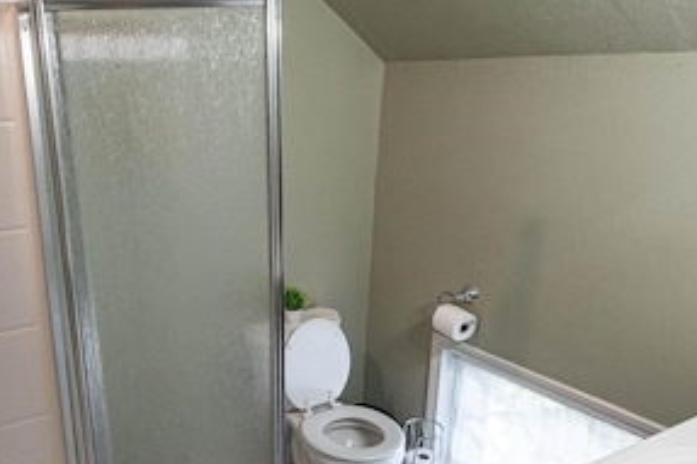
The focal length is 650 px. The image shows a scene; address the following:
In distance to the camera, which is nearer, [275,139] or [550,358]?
[275,139]

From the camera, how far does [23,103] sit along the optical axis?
187 centimetres

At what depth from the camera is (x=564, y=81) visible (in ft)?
7.34

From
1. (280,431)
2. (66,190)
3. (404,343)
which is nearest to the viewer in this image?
(66,190)

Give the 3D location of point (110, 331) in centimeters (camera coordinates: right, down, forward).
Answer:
(-71, 29, 180)

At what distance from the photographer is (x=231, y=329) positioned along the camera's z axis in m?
1.92

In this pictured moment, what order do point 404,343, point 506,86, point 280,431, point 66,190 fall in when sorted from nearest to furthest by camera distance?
point 66,190, point 280,431, point 506,86, point 404,343

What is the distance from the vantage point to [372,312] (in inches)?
118

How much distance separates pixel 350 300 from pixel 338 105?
0.84m

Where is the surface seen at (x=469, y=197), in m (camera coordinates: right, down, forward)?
(0.41, -0.11, 2.52)

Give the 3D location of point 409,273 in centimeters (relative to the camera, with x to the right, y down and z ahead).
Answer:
(23, 18, 278)

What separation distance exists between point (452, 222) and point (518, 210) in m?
0.28

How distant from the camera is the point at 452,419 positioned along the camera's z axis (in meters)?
2.76

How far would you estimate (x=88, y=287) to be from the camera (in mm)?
1752

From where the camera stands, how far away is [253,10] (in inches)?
69.3

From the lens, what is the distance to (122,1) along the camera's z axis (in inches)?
64.2

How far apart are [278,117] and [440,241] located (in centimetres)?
105

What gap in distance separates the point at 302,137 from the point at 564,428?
1434 mm

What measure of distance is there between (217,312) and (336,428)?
93 centimetres

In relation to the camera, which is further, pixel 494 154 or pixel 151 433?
pixel 494 154

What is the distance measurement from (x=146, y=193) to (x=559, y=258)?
1.36 metres

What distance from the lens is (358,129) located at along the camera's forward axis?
2785mm
